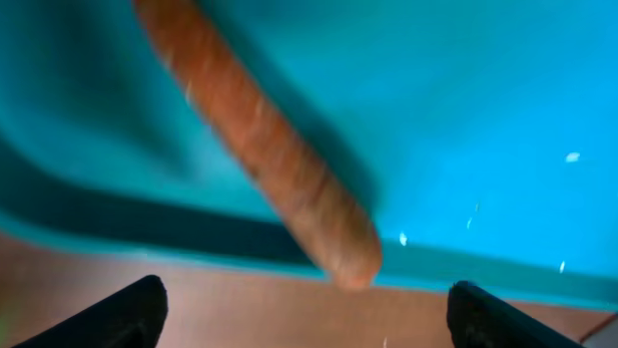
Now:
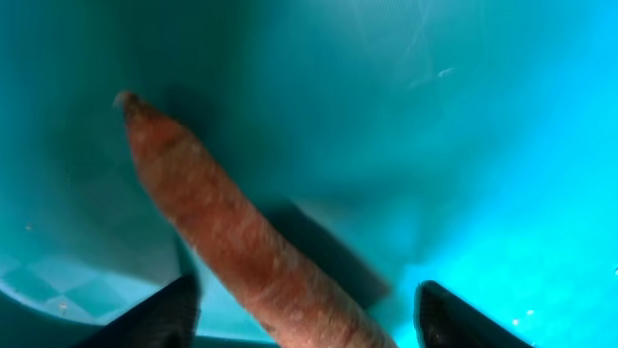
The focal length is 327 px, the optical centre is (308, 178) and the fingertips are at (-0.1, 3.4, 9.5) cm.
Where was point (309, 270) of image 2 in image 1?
[287, 124]
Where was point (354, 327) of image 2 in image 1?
[326, 178]
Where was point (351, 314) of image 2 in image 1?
[324, 170]
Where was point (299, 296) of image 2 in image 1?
[279, 141]
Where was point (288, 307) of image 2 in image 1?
[271, 148]
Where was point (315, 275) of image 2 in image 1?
[293, 130]
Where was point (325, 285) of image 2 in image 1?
[301, 139]
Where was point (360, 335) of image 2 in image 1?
[332, 188]
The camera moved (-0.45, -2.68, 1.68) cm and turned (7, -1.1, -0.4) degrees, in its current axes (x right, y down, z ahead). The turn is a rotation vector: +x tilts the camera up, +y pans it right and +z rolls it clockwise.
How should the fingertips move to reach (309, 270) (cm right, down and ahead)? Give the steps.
Match in image 1: (287, 124)
Lens distortion: small
Without the rotation = (287, 124) rotated by (-7, 1.1, 0.4) degrees = (294, 164)
Parallax in y = 164 − 270 = -106 px
Pixels from centre = 164 − 178 = -14 px
Depth = (focal length × move down − pixels from centre × move ahead) / parallax = (327 × (-2.68) − (-14) × 1.68) / (-106) = (-876.36 − (-23.52)) / (-106) = -852.84 / (-106) = 8.0 cm
Right of the camera = (x − centre x) × depth / focal length = (309 − 308) × 8.0 / 327 = 0.0 cm
Down from the camera = (y − centre y) × depth / focal length = (270 − 178) × 8.0 / 327 = 2.3 cm
From the fingertips = (right, down, depth) − fingertips = (0.0, 2.3, 8.0) − (-0.1, 3.4, 9.5) = (0.1, -1.1, -1.5) cm
Would closing now pinch that exact spot? maybe
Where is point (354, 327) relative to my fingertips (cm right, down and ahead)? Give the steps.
Match in image 1: (326, 178)
Lens distortion: small
Without the rotation = (326, 178) rotated by (-7, 1.1, 0.4) degrees = (332, 218)
Parallax in y = 218 − 327 = -109 px
Pixels from centre = 218 − 178 = 40 px
Depth = (focal length × move down − pixels from centre × move ahead) / parallax = (327 × (-2.68) − 40 × 1.68) / (-109) = (-876.36 − 67.2) / (-109) = -943.56 / (-109) = 8.7 cm
Right of the camera = (x − centre x) × depth / focal length = (354 − 308) × 8.7 / 327 = 1.2 cm
Down from the camera = (y − centre y) × depth / focal length = (327 − 178) × 8.7 / 327 = 4.0 cm
From the fingertips = (right, down, depth) − fingertips = (1.2, 4.0, 8.7) − (-0.1, 3.4, 9.5) = (1.3, 0.6, -0.8) cm
Would closing now pinch that exact spot? yes
